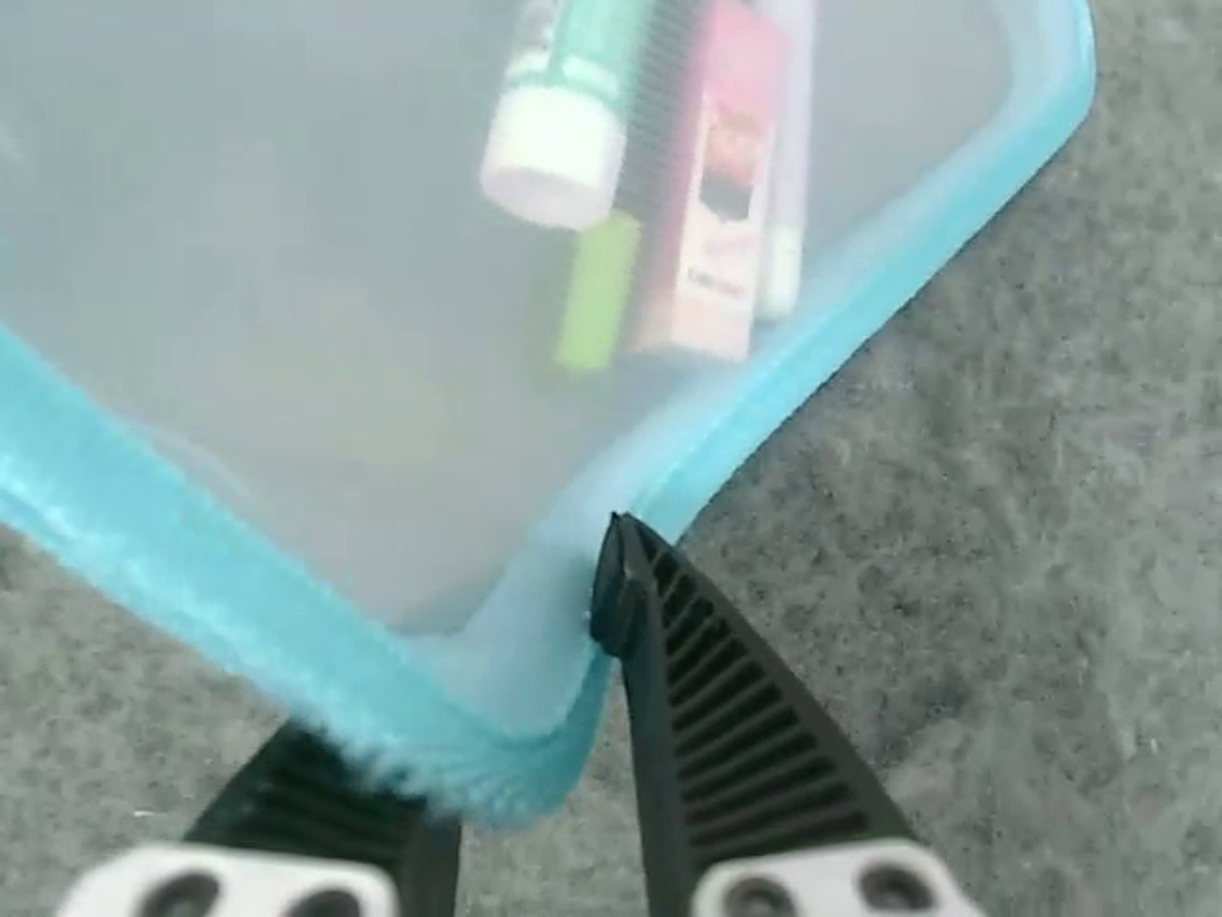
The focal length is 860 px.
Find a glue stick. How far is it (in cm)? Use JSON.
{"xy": [558, 138], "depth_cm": 14.9}
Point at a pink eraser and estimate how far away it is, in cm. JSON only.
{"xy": [697, 306], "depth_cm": 15.2}
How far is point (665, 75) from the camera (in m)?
0.16
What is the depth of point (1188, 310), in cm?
17.9
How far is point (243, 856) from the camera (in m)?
0.08
